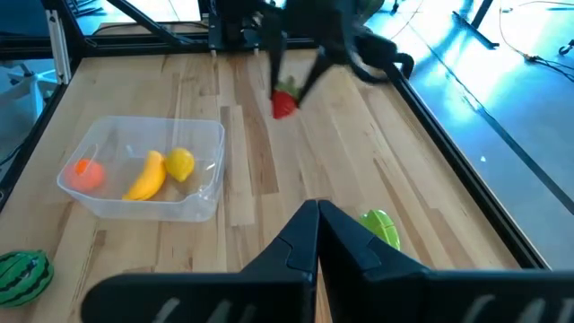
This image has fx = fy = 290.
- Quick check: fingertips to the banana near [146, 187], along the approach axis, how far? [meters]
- Looks like 0.292 m.
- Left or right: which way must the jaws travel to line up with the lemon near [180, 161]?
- Should be left.
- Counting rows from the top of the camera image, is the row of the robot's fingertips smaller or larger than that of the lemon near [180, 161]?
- The row number is larger for the robot's fingertips.
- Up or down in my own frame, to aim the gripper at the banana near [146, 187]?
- Move down.
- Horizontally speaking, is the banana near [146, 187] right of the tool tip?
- no
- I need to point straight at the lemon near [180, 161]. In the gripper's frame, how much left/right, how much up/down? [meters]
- Go 0.181 m left and 0.101 m down.
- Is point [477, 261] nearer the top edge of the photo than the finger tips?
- No.
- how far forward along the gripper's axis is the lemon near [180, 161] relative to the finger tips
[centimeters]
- Roughly 32.5 cm.
